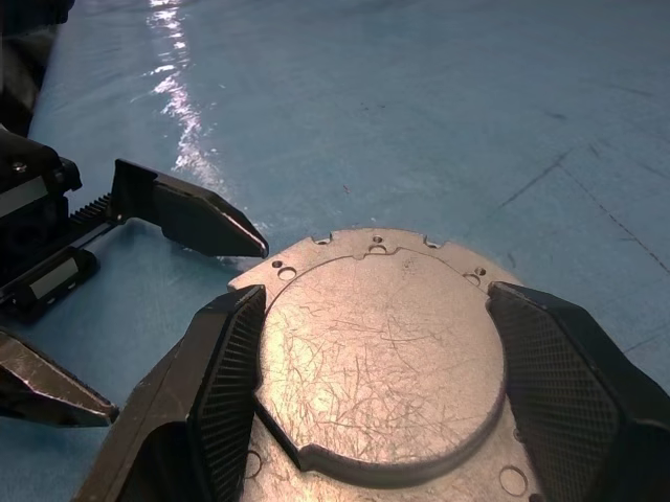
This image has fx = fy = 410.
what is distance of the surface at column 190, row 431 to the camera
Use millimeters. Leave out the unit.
61
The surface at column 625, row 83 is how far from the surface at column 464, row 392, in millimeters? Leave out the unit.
280
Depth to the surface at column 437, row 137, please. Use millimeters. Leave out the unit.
232
